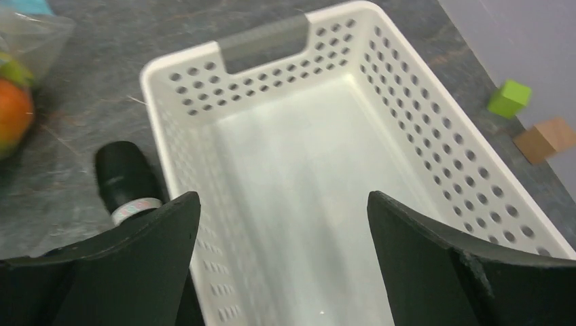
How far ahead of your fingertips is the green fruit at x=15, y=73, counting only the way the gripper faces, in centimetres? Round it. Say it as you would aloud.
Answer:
Fifteen centimetres
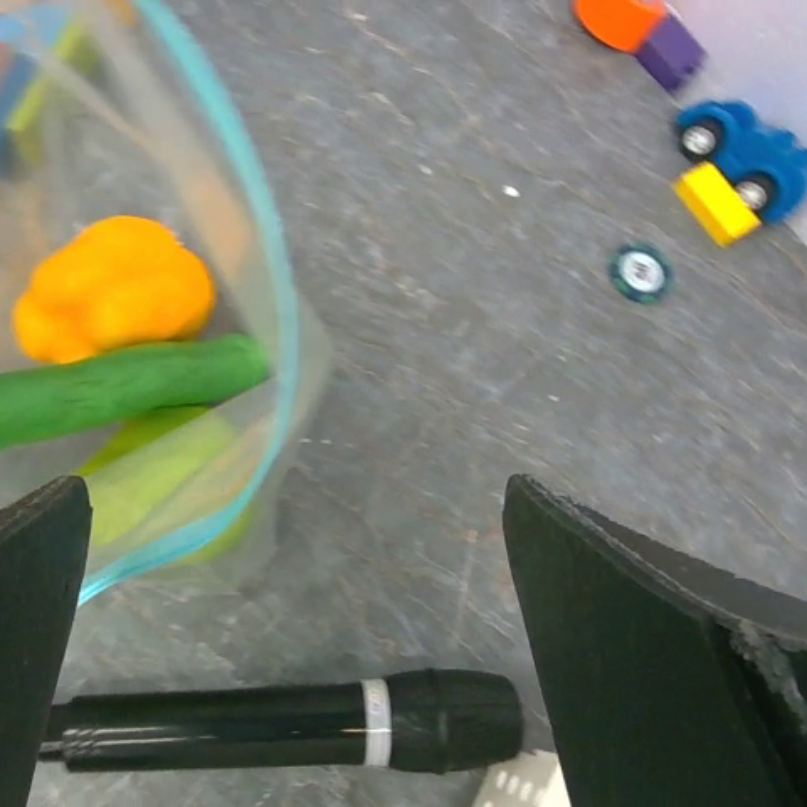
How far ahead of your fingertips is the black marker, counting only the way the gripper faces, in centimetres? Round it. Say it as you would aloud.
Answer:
One centimetre
